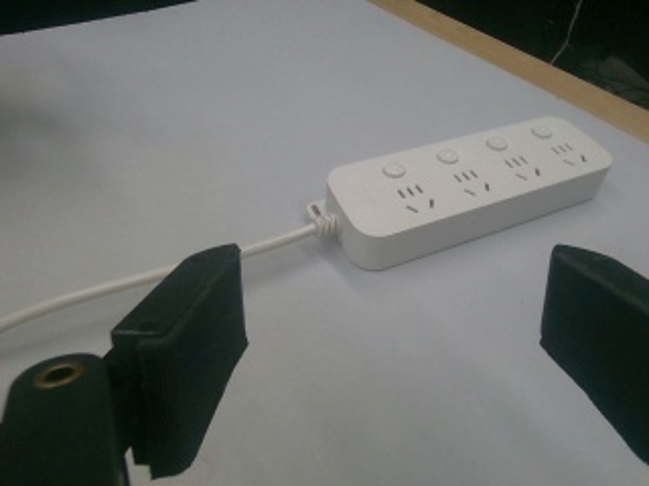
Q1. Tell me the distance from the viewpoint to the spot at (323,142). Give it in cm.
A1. Close to 36.0 cm.

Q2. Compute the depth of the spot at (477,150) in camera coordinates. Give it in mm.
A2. About 305 mm from the camera.

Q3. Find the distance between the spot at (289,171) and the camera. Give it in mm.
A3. It's 335 mm away.

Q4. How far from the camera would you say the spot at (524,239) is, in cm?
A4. Looks like 29.2 cm.

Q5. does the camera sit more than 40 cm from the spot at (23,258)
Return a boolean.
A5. False

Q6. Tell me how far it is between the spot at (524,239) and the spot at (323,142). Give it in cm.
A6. My estimate is 17.1 cm.

